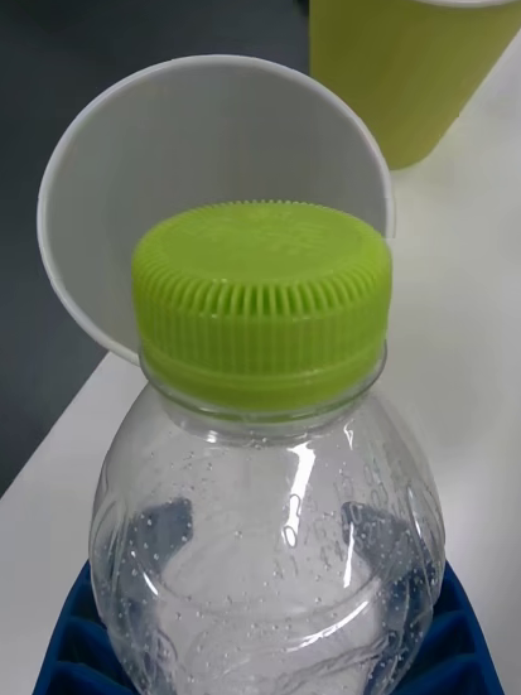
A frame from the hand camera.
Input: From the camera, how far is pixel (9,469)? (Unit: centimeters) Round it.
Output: I'd say 47 cm.
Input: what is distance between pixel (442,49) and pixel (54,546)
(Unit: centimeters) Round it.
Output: Just about 52 cm.
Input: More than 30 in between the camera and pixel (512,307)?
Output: no
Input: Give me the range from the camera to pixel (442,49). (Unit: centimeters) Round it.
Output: Around 37 cm.
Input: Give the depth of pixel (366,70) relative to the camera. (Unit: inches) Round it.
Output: About 16 in.
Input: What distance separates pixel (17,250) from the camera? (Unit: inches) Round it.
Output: 21 in, roughly.
